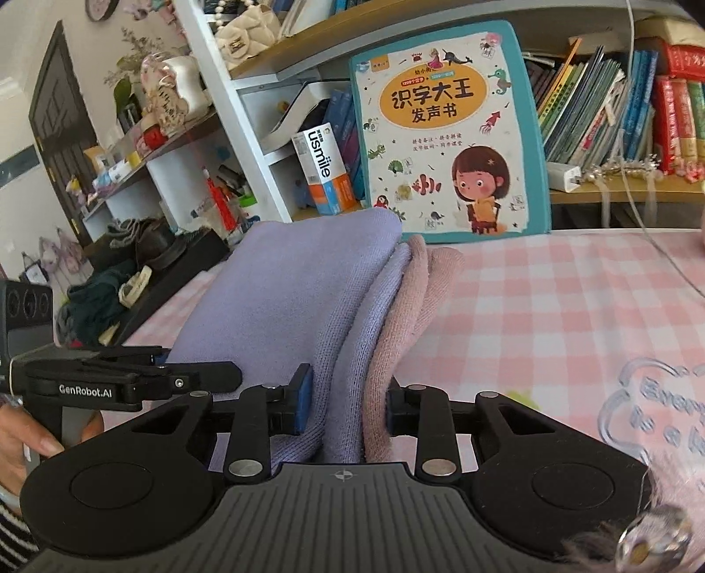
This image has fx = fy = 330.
Quick one: depth of point [183, 57]? In metres, please.

Around 0.434 m

Estimate how far from the lens point [469, 335] is. In metres, please.

Around 0.253 m

Judging from the image, how far is point [469, 335] from point [183, 57]? In metres, please.

Around 0.634 m

Would you say point [515, 42] sits under 0.6 m away from the camera? Write 1 for yes and 0 for no.

1

Next, the distance between point [185, 455] and point [515, 42]. In metres, please.

Around 0.454 m

Is point [335, 246] out past 0.4 m from the camera? Write 1 for yes and 0 for no.

0

Estimate how far from the lens point [483, 291] is. In metres, please.

Around 0.294 m

How far from the camera would you say point [175, 372] is? In metres, please.

Around 0.160 m

